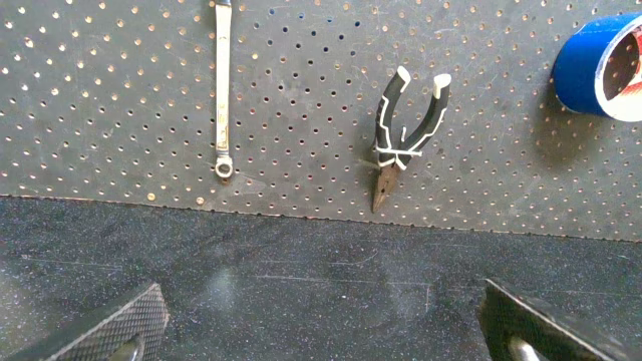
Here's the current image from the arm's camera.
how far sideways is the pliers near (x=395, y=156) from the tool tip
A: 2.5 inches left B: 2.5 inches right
B
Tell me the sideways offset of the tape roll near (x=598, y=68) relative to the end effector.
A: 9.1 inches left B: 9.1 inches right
B
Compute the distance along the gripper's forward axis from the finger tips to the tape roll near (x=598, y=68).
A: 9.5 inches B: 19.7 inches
A
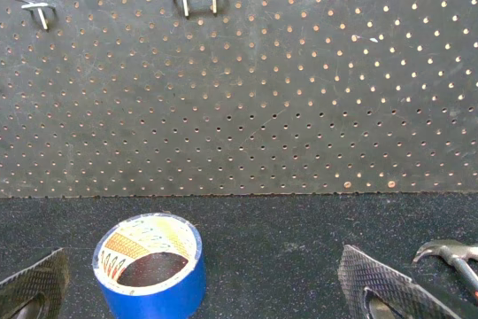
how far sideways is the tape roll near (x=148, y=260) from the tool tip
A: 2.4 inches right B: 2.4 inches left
B
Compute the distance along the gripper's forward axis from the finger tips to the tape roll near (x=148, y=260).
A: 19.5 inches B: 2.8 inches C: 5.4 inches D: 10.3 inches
C
